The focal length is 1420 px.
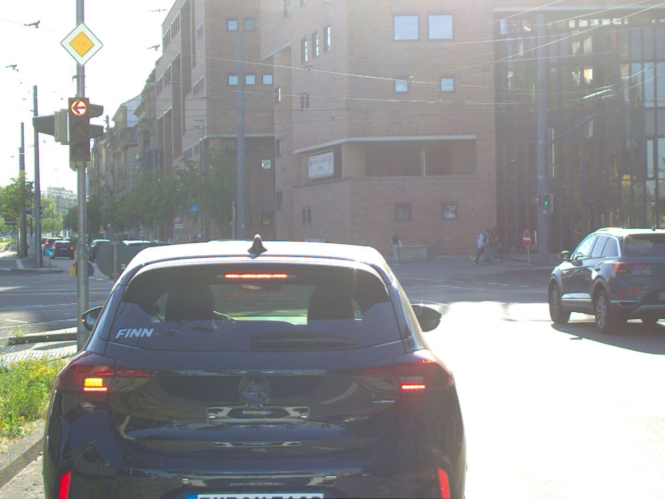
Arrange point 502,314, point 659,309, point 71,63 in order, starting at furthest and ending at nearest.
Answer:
point 502,314 → point 659,309 → point 71,63

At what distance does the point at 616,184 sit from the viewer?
7897 centimetres

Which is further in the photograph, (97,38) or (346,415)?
(97,38)

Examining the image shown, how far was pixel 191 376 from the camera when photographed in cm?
529

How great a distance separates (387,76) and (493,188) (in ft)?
26.5

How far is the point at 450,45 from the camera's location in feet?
244

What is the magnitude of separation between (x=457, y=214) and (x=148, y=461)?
70.4 metres

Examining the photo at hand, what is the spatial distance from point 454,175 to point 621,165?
8595mm

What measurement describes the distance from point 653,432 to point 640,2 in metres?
66.1

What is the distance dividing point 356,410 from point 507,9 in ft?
232

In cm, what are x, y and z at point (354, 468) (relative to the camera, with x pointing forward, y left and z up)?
(529, -8, -81)

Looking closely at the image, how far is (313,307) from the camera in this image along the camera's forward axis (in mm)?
5650

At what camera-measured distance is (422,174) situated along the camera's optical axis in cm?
7454

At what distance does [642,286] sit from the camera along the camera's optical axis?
1999 cm

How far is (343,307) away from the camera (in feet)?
18.8

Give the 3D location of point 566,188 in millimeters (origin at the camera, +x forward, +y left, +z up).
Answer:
(75488, -12406, 3220)

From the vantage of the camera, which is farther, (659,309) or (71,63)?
(659,309)

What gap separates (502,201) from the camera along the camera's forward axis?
7444cm

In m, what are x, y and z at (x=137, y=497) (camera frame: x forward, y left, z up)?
(5.32, 0.73, -0.92)

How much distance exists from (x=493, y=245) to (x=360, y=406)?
206 ft

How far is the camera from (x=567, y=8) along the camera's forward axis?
74.2 m

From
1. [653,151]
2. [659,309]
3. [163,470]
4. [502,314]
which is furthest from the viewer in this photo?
[653,151]
